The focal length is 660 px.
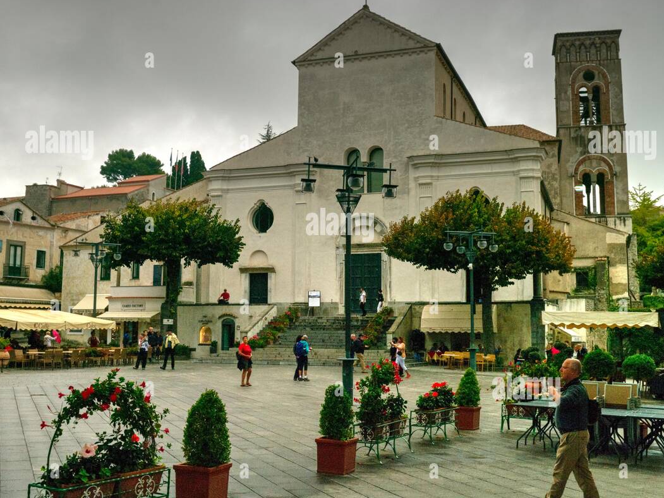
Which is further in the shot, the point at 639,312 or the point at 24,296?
the point at 24,296

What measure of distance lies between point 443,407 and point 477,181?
24.3m

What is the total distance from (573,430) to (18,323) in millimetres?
22116

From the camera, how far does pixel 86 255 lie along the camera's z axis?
45610 mm

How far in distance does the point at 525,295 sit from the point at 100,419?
2395cm

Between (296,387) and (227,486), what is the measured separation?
41.8 feet

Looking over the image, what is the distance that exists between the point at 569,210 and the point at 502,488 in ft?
149

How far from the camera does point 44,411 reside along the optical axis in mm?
14218

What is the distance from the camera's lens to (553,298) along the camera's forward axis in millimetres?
34747

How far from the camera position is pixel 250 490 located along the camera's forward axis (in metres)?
7.65

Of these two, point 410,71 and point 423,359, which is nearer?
point 423,359

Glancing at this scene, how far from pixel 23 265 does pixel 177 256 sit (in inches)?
879

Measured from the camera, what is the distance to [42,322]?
25.1 meters

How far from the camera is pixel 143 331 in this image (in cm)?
3950

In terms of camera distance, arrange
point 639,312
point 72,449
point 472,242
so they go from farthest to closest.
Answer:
1. point 472,242
2. point 639,312
3. point 72,449

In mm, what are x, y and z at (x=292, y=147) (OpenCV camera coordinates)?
(-2286, -5834, 38175)

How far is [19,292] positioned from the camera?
48376mm

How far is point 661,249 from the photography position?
32.4m

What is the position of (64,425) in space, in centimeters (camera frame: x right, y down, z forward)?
(-488, 321, 1209)

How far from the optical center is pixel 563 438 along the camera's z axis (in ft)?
23.3

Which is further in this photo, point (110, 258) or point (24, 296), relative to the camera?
point (24, 296)

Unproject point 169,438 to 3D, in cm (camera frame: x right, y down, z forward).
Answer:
(-275, 320, 1119)

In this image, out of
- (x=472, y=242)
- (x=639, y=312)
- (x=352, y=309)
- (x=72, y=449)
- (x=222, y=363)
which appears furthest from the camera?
(x=352, y=309)
